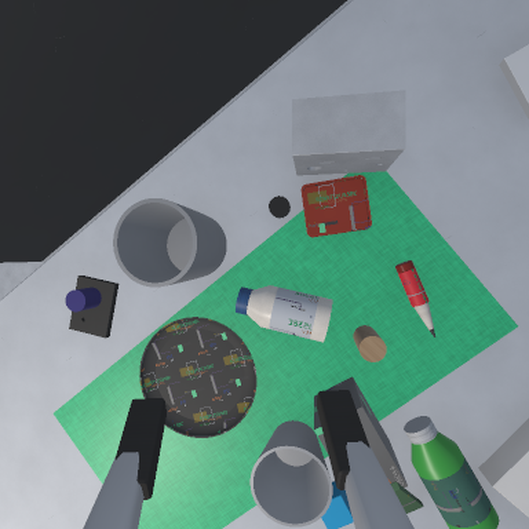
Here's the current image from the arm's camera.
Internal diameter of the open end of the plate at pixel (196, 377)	14.2 cm
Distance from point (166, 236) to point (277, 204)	14.0 cm
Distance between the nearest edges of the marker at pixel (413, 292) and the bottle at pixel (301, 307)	7.7 cm
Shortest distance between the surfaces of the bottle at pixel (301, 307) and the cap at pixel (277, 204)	7.8 cm
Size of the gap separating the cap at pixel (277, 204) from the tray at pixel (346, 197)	1.5 cm
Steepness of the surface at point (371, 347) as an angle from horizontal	0°
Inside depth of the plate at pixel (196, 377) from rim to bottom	1.1 cm
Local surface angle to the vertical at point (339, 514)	89°
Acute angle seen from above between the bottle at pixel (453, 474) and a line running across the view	60°
